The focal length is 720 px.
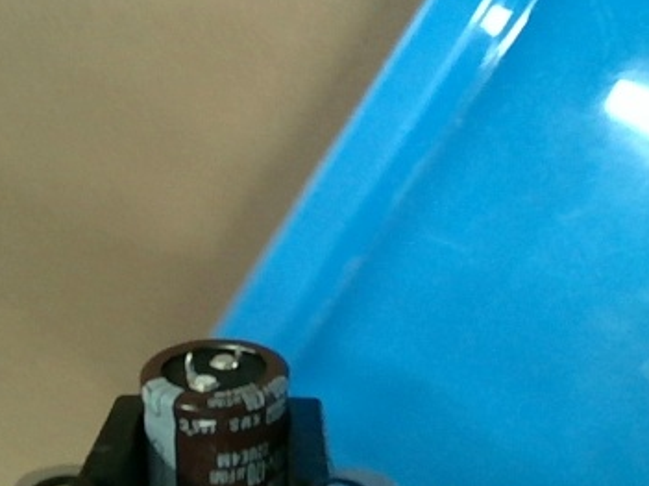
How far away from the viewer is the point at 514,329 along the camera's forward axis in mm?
216

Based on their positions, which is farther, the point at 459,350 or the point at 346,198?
the point at 459,350

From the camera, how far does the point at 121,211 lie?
0.221m

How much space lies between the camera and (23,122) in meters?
0.217

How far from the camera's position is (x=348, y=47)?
20.6 centimetres

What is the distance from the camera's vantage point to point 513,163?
206 millimetres

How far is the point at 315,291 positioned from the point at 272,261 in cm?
1.5

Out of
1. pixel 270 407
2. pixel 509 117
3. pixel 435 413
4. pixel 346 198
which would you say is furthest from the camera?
pixel 435 413

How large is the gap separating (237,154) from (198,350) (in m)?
0.080

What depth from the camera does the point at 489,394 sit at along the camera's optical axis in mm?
221

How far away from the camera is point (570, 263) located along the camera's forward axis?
21.1 cm

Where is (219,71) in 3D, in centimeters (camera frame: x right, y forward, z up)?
(-3.2, 21.0, 5.1)

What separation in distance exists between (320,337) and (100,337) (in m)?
0.072

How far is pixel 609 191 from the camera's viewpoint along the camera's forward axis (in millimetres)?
206

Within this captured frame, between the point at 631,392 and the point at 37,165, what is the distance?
19.1cm

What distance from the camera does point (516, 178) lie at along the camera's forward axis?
0.679 feet

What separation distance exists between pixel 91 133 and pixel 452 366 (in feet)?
0.429

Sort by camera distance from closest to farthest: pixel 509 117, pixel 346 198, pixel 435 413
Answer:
pixel 346 198, pixel 509 117, pixel 435 413

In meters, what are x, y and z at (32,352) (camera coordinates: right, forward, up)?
(-0.097, 0.234, -0.036)

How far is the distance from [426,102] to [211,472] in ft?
0.321

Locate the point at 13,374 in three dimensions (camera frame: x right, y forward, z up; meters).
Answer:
(-0.105, 0.236, -0.044)

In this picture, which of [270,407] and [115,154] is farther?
[115,154]

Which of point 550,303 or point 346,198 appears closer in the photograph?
point 346,198
